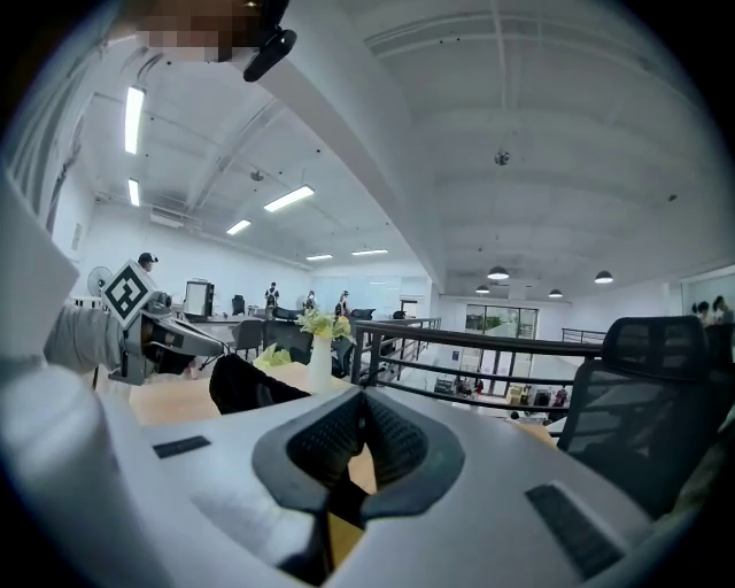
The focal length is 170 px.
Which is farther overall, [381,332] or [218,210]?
[218,210]

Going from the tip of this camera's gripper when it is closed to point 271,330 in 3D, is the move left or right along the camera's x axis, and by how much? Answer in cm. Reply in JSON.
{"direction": "left", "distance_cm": 91.0}

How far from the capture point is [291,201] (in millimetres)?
2601

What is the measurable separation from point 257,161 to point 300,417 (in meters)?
4.007

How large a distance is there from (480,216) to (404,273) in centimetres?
269.4

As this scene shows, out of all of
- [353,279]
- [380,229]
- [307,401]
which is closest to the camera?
[307,401]

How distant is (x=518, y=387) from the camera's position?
16.172 ft

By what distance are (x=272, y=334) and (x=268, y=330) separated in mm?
63

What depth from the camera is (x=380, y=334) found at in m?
1.163

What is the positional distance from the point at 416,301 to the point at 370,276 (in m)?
1.689

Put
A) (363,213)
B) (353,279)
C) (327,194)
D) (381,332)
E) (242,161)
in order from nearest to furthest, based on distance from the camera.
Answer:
(381,332)
(242,161)
(327,194)
(363,213)
(353,279)

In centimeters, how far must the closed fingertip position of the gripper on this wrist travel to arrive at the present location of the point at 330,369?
61.8

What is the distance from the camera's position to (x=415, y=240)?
7.921 ft

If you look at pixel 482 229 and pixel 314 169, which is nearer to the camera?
pixel 314 169

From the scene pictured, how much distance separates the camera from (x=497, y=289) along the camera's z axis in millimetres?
5138

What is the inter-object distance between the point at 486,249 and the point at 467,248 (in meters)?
0.538

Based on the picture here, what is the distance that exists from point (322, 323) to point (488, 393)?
7864 millimetres

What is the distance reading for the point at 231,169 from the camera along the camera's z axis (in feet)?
7.941

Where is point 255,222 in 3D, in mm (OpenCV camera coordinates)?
(-3429, -2422, 4494)

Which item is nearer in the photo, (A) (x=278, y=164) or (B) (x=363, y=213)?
(A) (x=278, y=164)

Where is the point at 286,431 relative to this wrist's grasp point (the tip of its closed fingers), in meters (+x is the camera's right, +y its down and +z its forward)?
(-0.026, 0.000, -0.049)

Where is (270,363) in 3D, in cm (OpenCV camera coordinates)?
(-82.6, 52.4, 131.6)

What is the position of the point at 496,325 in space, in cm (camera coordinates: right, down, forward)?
(444.7, 83.0, 519.4)

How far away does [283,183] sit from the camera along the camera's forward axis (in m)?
2.987

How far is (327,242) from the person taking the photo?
5803 millimetres

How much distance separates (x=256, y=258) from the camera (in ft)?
16.789

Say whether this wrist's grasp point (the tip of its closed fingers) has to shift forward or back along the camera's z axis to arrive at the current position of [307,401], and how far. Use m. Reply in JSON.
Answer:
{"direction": "back", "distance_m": 0.024}
